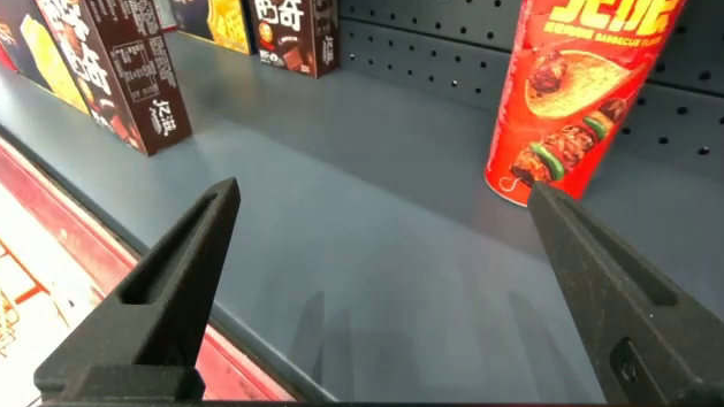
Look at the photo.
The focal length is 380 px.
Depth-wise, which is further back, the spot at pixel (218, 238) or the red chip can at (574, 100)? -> It's the red chip can at (574, 100).
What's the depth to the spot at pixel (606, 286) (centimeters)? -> Its depth is about 8.5 cm.
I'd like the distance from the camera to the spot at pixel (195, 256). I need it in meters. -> 0.090 m or so.
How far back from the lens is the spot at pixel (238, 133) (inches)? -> It's 13.6 in away.
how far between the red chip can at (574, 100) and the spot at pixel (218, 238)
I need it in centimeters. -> It's about 20.4 cm.
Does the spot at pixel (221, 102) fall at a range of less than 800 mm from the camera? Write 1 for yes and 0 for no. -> 1
